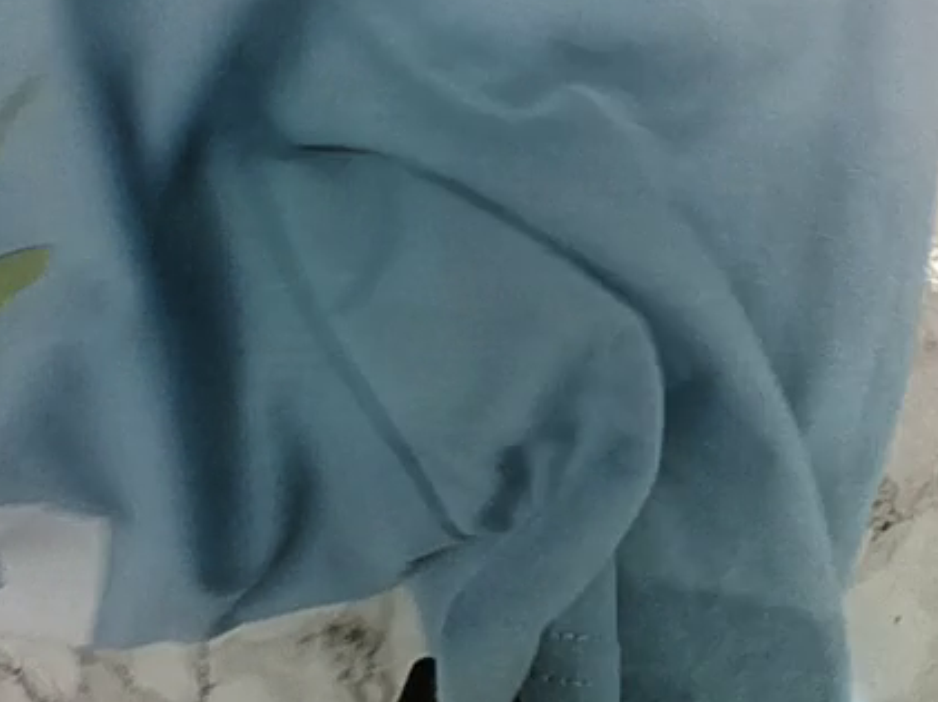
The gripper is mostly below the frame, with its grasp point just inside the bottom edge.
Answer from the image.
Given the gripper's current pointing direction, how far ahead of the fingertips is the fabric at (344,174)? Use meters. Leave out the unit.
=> 0.047
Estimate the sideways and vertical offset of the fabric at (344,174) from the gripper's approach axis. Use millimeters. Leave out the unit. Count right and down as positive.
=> [-18, -58]
